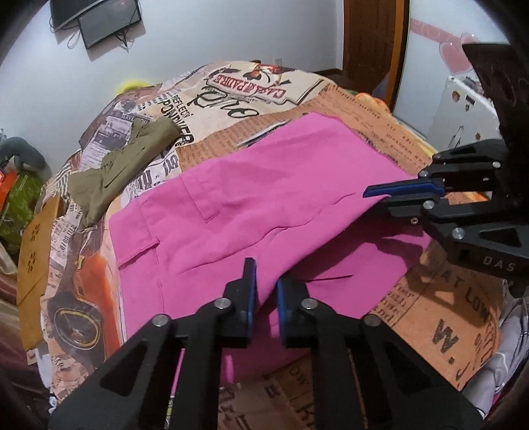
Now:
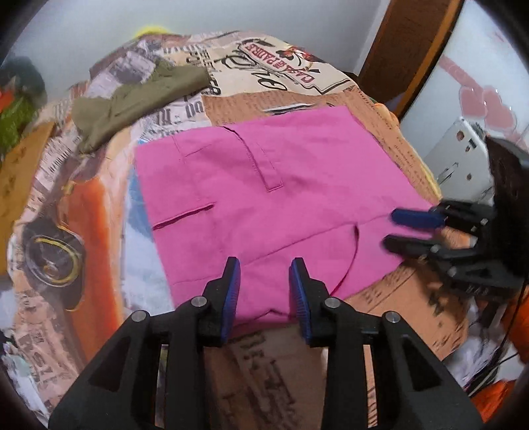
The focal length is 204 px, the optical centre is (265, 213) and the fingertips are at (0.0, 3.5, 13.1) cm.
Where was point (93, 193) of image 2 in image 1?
[98, 266]
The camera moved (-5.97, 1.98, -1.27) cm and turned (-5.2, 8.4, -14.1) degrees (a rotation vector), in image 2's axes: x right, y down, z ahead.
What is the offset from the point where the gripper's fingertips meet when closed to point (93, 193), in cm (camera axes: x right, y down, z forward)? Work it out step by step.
Same point in image 1: (98, 266)
Lens distortion: too large to triangulate
Depth by eye ≈ 19.4 cm
Right of the camera ≈ -22.7 cm
Down from the camera ≈ -2.5 cm
Offset = (right, down, depth) - fingertips = (-22.7, -2.5, 19.4) - (0.0, 3.5, 13.1) = (-22.7, -6.0, 6.3) cm
Between the fingers? no
